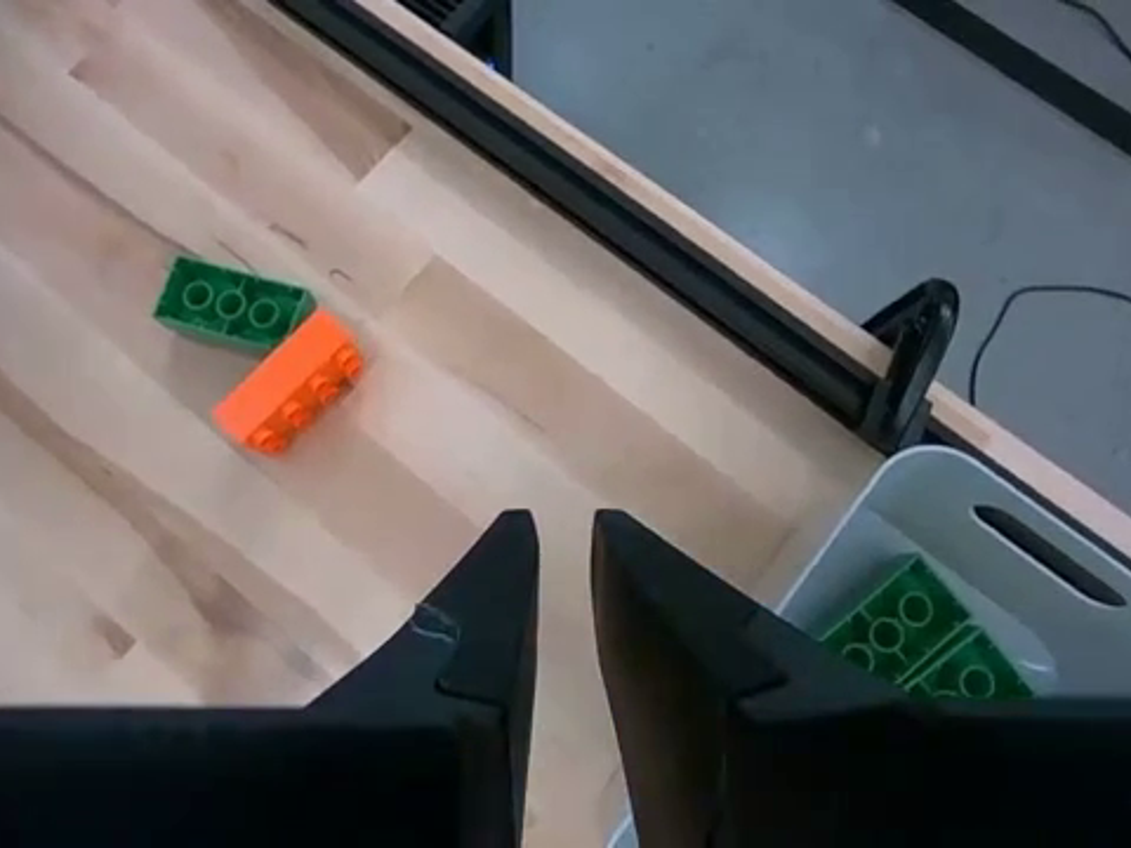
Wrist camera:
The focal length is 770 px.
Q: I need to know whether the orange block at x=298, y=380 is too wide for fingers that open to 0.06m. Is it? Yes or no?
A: No
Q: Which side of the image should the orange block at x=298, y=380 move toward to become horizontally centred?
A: Right
